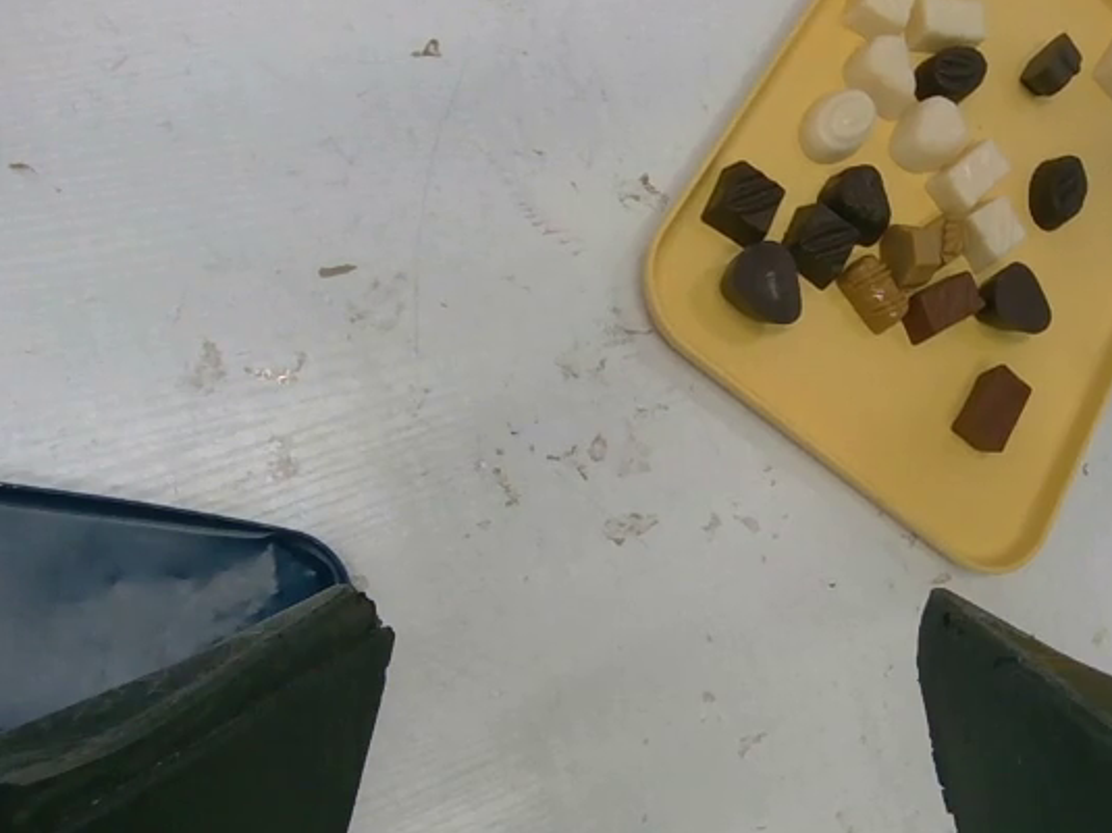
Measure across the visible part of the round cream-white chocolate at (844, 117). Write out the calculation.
True size: about 3.8 cm
Edges: (806, 155), (868, 94)
Size in the image = sqrt((868 - 806)^2 + (155 - 94)^2) = 87 px
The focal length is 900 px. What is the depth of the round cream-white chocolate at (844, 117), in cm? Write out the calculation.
Depth = focal length * true size / size in the image = 900 * 3.8 / 87 = 39.3 cm
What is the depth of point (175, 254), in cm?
29.6
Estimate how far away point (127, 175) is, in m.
0.292
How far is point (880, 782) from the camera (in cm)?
38.2
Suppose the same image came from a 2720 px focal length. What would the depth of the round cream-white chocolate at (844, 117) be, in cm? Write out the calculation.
Depth = focal length * true size / size in the image = 2720 * 3.8 / 87 = 118.8 cm
